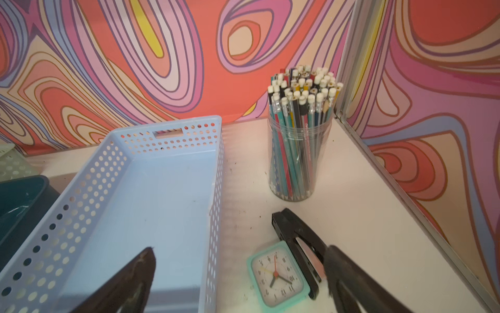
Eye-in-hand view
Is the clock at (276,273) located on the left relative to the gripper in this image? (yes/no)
No
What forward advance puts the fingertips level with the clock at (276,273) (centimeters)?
About 7.2 cm
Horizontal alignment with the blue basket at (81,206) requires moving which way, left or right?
Left
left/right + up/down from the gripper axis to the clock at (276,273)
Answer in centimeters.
Right 4.2 cm, down 13.1 cm
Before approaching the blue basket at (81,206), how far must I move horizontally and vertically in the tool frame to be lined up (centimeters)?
Left 27.8 cm, down 11.9 cm
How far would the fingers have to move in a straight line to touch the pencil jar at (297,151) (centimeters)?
About 16.8 cm
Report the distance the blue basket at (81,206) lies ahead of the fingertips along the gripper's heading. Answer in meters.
About 0.168 m
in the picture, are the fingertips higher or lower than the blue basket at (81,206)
Lower
